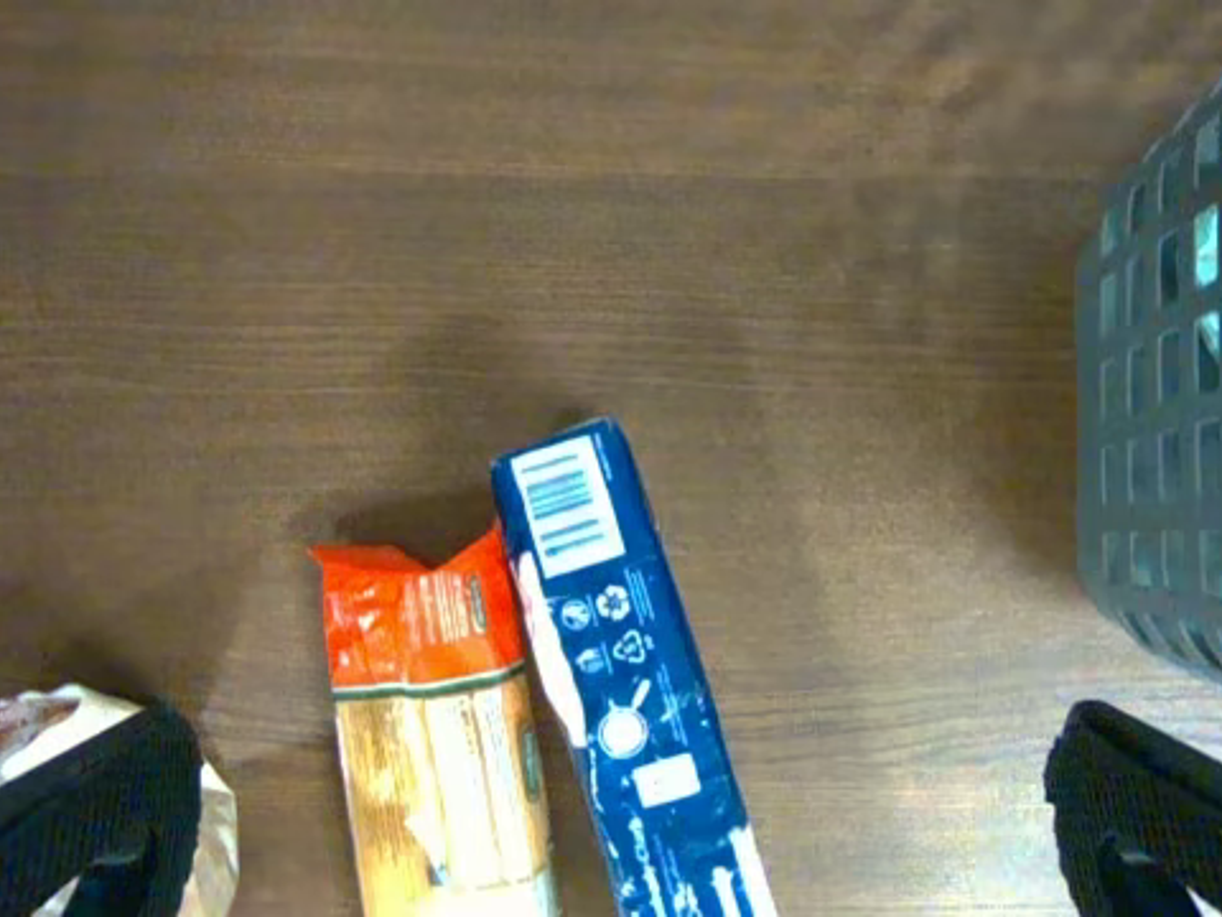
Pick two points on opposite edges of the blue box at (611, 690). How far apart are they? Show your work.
Real size ≈ 5.5 cm
Edge pixels: (556, 708), (699, 662)
Size in the image = √((699 − 556)² + (708 − 662)²) = 150 px
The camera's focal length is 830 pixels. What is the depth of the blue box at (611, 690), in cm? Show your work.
Distance = focal length × real size / size in the image = 830 × 5.5 / 150 = 30.4 cm
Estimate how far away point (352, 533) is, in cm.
37.8
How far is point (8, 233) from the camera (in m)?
0.389
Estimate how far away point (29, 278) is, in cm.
38.7
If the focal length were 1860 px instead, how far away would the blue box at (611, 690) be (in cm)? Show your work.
Distance = focal length × real size / size in the image = 1860 × 5.5 / 150 = 68.2 cm
